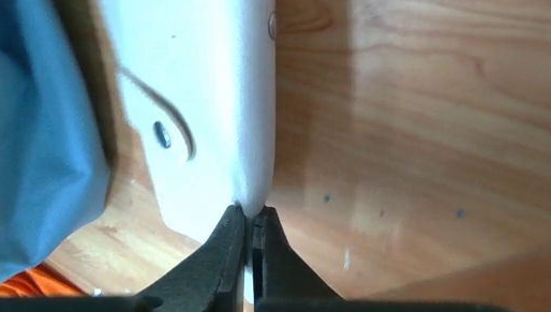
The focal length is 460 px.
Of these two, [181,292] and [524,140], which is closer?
[181,292]

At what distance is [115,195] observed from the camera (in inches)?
9.79

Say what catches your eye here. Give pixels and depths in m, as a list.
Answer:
- white snap pouch [191, 83]: 0.130 m

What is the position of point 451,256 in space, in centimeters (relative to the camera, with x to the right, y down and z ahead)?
(5.8, 3.3, 15.0)

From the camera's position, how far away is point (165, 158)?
0.156 meters

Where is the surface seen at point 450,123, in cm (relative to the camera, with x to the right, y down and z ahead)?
(4.8, -0.9, 12.6)

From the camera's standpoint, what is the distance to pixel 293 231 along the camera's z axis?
0.186 m

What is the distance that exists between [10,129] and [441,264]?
17.2 cm

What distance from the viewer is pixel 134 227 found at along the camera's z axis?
25.6cm

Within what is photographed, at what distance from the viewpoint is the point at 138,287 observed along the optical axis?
0.298 meters

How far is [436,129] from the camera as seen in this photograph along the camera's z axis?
0.425 ft

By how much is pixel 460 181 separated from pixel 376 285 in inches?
2.43

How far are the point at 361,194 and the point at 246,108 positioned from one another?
0.185 ft

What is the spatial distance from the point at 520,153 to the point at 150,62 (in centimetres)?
10.6

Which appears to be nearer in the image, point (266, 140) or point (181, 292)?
point (181, 292)

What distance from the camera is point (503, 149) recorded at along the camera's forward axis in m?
0.123

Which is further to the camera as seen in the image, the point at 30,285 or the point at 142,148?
the point at 30,285

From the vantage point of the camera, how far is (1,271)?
0.211 m
